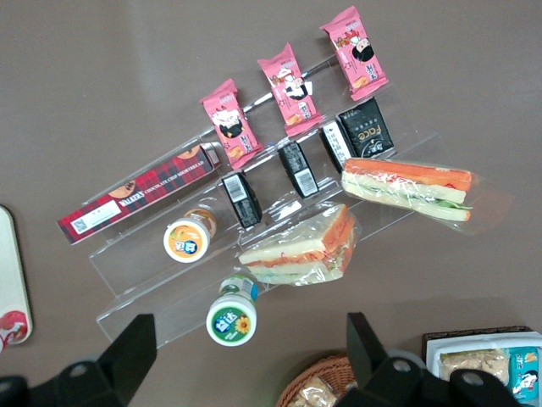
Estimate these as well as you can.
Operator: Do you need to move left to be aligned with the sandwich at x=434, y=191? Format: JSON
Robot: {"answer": false}
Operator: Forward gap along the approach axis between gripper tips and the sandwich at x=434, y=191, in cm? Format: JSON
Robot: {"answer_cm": 18.3}
